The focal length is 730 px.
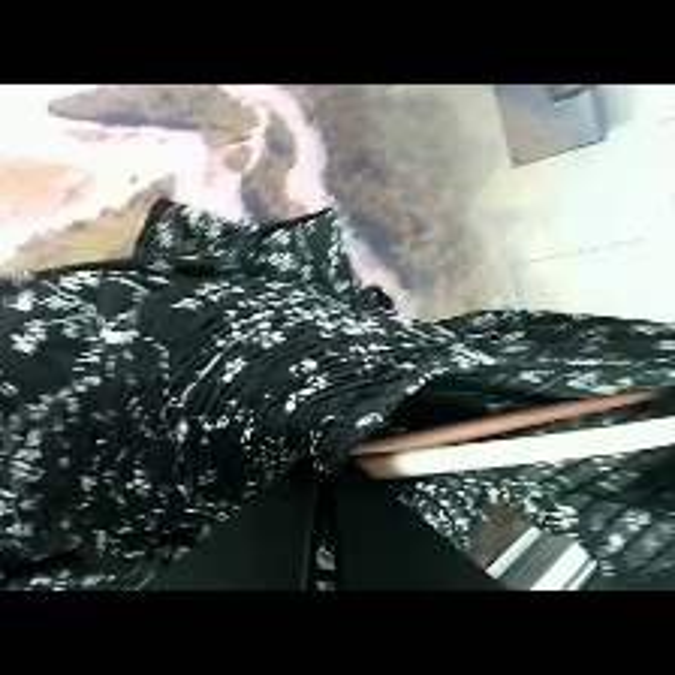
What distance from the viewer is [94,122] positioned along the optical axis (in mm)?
387

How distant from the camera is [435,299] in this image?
1.829 ft

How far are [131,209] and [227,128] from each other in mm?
92

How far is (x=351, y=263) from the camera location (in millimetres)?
471

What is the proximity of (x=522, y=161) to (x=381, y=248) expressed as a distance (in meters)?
0.24

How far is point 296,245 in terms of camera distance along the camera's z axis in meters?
0.44

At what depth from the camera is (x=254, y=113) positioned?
45.4 cm

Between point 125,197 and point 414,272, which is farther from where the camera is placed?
point 414,272

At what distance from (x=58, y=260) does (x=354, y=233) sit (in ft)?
0.72

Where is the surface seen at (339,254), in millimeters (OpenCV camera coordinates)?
(15, -62, 464)

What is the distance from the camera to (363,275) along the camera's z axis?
508mm

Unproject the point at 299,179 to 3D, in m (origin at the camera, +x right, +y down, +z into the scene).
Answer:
(-0.010, -0.112, 0.470)

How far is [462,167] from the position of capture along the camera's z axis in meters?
0.61

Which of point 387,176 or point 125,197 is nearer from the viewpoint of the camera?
point 125,197

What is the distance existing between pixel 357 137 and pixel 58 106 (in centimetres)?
21.8

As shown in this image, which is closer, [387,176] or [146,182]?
[146,182]

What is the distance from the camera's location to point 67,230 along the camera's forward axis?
36.3 cm

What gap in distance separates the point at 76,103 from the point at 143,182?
5.2 centimetres

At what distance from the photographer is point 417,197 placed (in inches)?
22.26

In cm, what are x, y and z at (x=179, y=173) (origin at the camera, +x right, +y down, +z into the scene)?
(-7.7, -10.1, 41.0)

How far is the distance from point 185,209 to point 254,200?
0.172 feet
